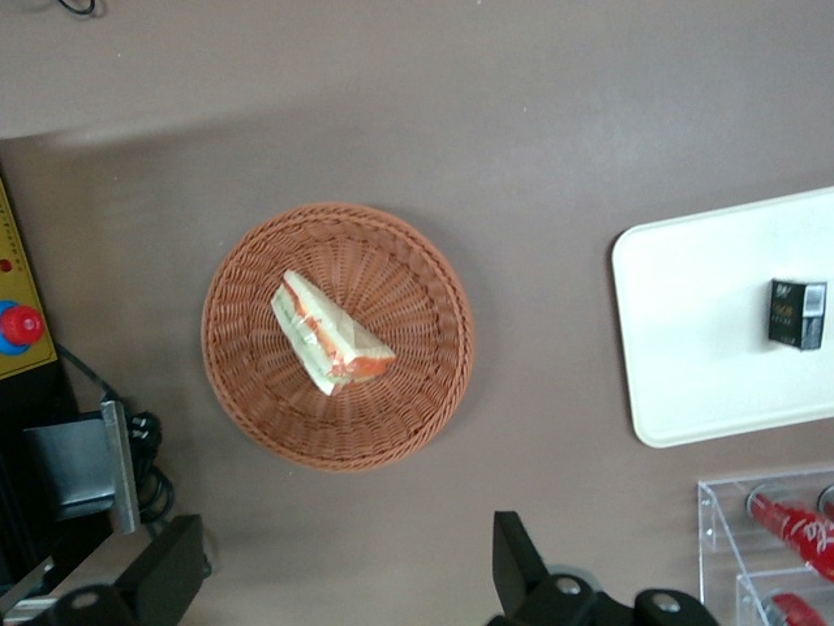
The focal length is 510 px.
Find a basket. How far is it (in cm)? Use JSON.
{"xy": [430, 391], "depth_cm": 57.7}
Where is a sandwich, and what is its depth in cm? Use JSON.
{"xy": [329, 334], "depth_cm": 48.9}
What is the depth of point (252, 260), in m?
0.541
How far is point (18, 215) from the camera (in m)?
0.578
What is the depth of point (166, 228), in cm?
57.8
